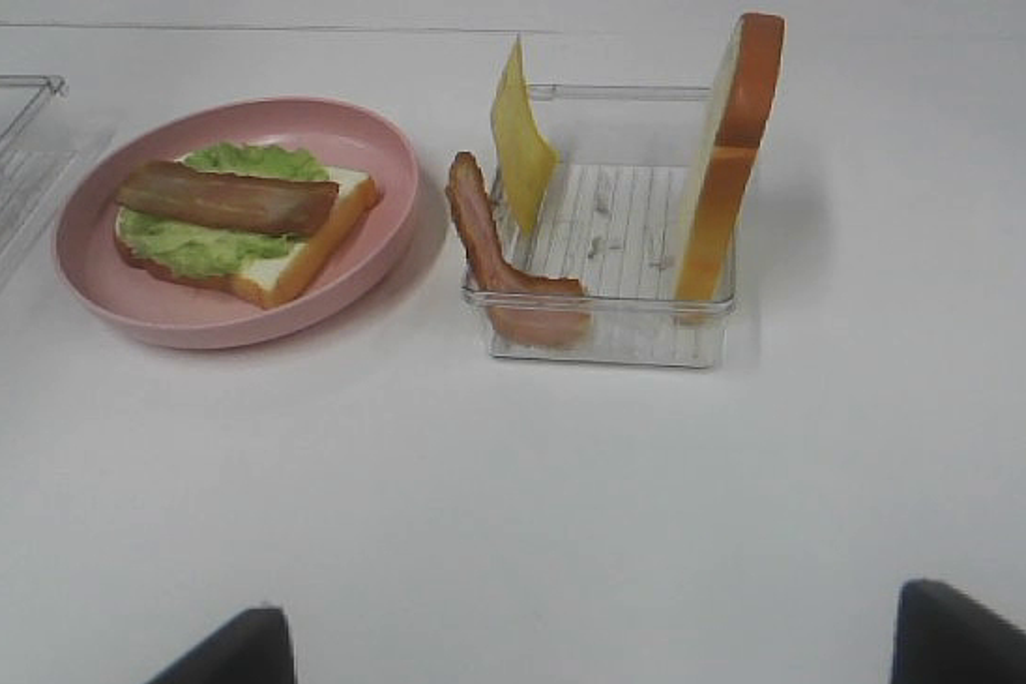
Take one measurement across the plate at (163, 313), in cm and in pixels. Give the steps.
True span ~ 20.1 cm
Opposite edges: (64, 277), (417, 171)
Span in pixels = sqrt((417 - 64)**2 + (277 - 171)**2) = 369 px
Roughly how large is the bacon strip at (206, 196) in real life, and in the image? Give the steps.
True span ~ 12.5 cm
Opposite edges: (121, 185), (327, 212)
Span in pixels = sqrt((327 - 121)**2 + (212 - 185)**2) = 208 px
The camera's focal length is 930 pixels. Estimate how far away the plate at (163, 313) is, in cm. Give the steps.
Distance from the camera = focal length * true span / span in pixels = 930 * 20.1 / 369 = 50.7 cm
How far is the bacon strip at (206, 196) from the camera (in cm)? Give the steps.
Distance from the camera = focal length * true span / span in pixels = 930 * 12.5 / 208 = 55.9 cm
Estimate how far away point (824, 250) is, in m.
0.531
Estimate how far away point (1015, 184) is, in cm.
56.1
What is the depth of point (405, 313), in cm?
51.5
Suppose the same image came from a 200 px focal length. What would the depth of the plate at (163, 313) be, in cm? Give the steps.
Distance from the camera = focal length * true span / span in pixels = 200 * 20.1 / 369 = 10.9 cm
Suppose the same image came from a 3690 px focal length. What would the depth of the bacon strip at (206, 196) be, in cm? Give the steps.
Distance from the camera = focal length * true span / span in pixels = 3690 * 12.5 / 208 = 221.8 cm
